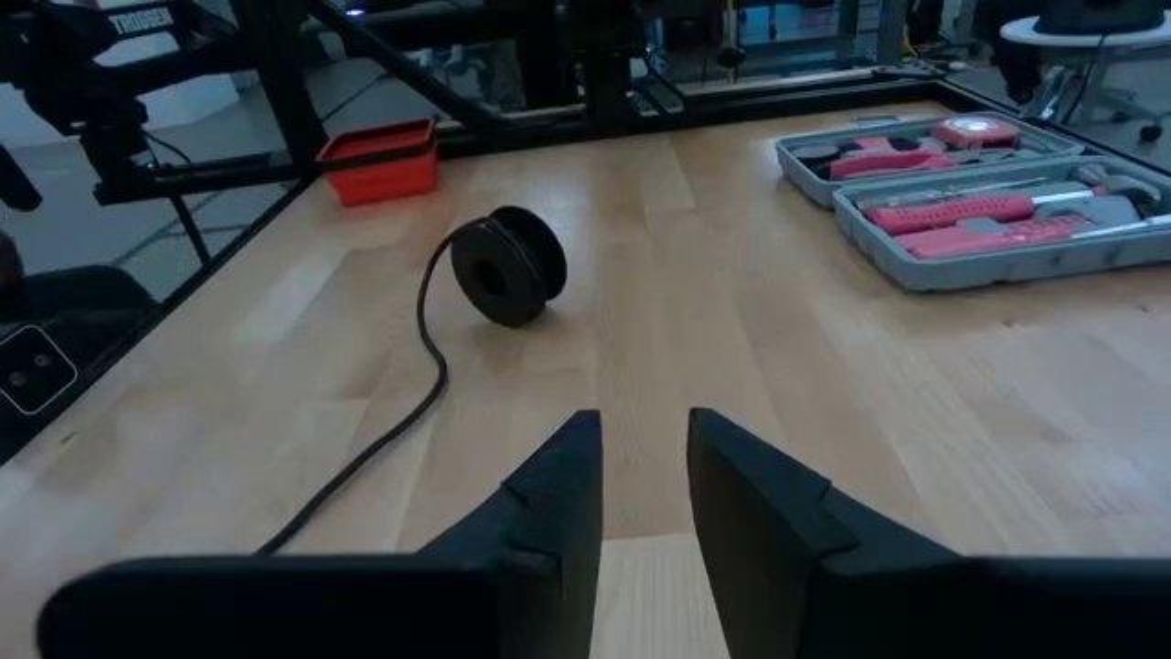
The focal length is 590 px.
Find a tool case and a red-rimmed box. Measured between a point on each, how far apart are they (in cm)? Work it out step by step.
Tool case: at (1051, 145), depth ≈ 46.5 cm
Red-rimmed box: at (379, 165), depth ≈ 59.4 cm
Gap in the image plane ≈ 57.7 cm
Depth gap = 59.4 − 46.5 = 12.9 cm
Straight-line distance = √(gap in the image plane² + depth gap²) = √(57.7² + 12.9²) = 59.1 cm
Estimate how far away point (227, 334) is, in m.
0.423
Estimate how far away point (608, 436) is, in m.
0.289
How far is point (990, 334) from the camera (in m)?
0.317
